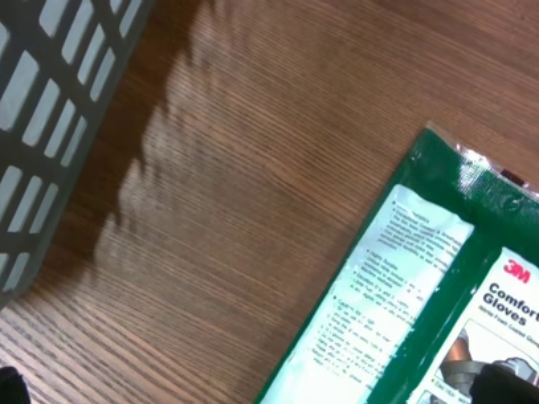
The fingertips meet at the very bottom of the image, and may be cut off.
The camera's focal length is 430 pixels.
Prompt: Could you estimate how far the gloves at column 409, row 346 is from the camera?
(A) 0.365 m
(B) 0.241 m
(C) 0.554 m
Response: B

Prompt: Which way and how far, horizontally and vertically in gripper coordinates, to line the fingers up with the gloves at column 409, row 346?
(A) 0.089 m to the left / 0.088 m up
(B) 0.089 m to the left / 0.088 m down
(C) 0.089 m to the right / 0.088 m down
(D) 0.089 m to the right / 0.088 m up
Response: C

